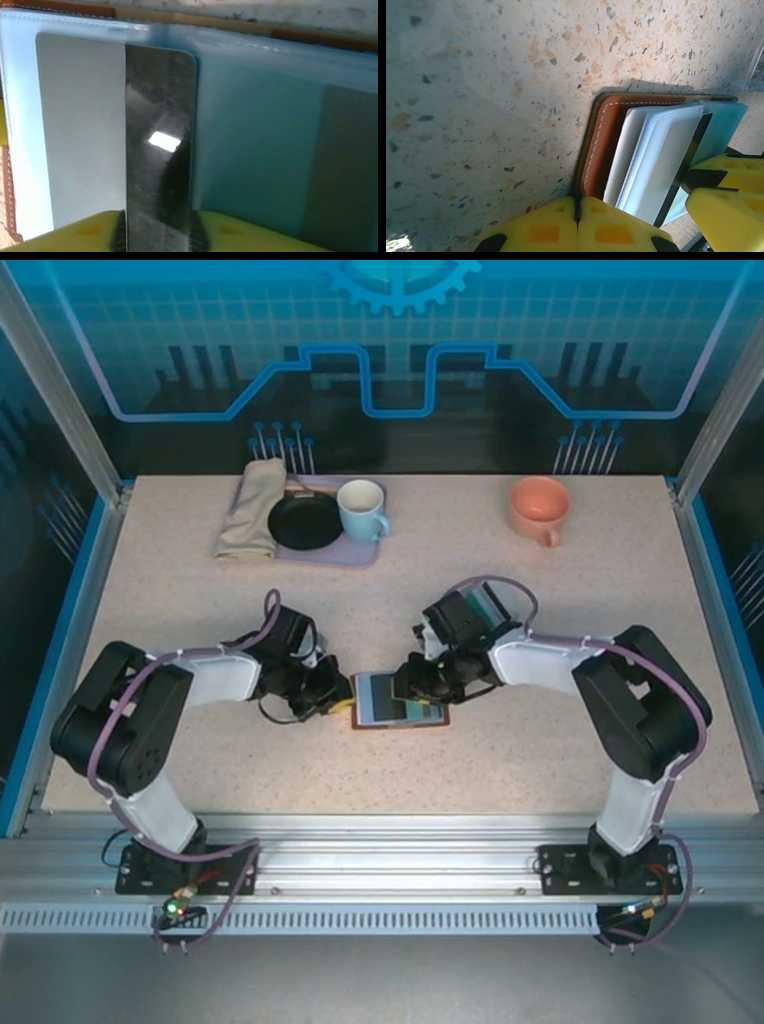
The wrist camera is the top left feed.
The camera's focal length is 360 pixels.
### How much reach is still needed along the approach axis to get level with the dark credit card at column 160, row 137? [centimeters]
around 1.0 centimeters

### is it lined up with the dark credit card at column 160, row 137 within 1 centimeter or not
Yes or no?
no

